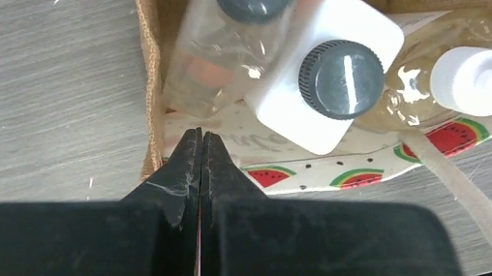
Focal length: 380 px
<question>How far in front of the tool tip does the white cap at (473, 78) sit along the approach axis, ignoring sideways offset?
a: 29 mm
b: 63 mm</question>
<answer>a</answer>
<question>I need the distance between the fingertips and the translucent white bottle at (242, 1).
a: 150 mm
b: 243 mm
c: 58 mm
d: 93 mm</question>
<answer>c</answer>
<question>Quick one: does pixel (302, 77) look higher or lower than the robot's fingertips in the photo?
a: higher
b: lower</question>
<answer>a</answer>
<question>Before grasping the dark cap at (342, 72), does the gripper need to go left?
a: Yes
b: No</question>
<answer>b</answer>
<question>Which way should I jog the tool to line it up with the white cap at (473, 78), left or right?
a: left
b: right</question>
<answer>b</answer>
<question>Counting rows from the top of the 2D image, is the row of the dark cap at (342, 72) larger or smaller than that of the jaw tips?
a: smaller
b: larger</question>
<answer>a</answer>
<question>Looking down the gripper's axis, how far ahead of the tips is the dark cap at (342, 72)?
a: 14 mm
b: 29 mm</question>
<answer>b</answer>
